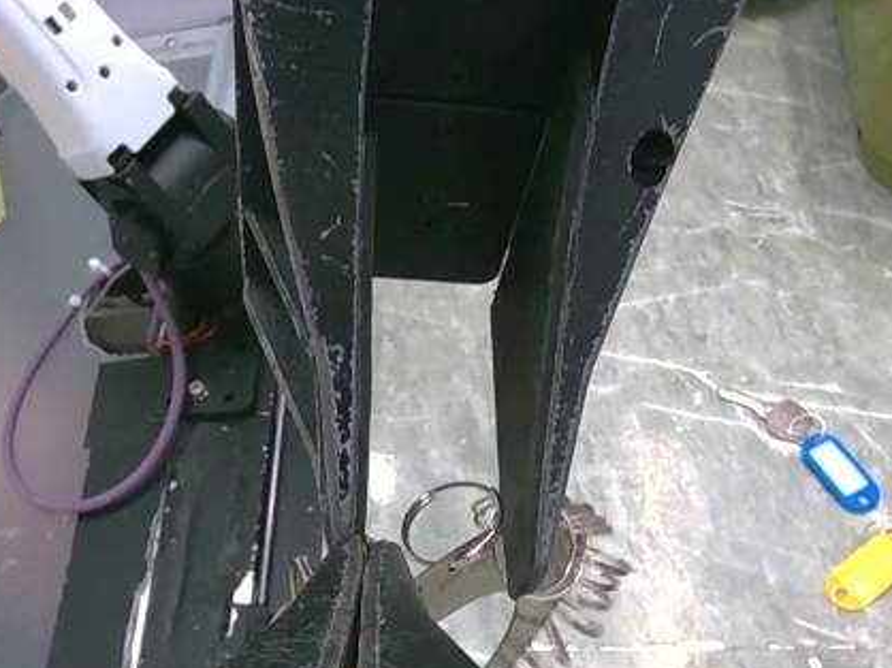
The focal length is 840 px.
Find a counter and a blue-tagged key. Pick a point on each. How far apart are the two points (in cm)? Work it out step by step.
Counter: at (722, 291), depth ≈ 51.2 cm
Blue-tagged key: at (833, 470), depth ≈ 44.5 cm
Difference across the image ≈ 11.4 cm
Depth difference = 51.2 - 44.5 = 6.7 cm
Distance = sqrt(difference across the image^2 + depth difference^2) = sqrt(11.4^2 + 6.7^2) = 13.2 cm
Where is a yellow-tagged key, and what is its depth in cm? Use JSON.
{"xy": [875, 566], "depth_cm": 41.9}
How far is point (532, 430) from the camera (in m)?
0.159
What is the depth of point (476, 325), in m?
0.535
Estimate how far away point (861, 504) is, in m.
0.436
